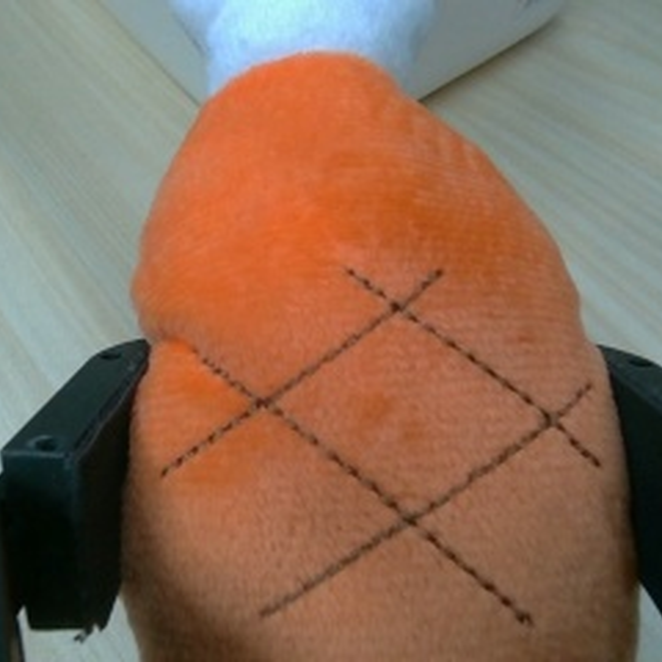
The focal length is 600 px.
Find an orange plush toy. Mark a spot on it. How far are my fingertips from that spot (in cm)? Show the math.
Where the fingertips would meet: pixel (352, 365), depth ~ 11.2 cm
Orange plush toy: pixel (376, 514), depth ~ 6.4 cm
Ahead = object depth - fingertip depth = 6.4 - 11.2 = -4.8 cm
Right of the fingertips ~ -0.1 cm
Down from the fingertips ~ 1.3 cm
Straight-line distance = sqrt(ahead**2 + right**2 + down**2) = sqrt((-4.8)**2 + (-0.1)**2 + 1.3**2) = 5.0 cm
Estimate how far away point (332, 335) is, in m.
0.07
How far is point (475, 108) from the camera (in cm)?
24.0
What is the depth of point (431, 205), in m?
0.07
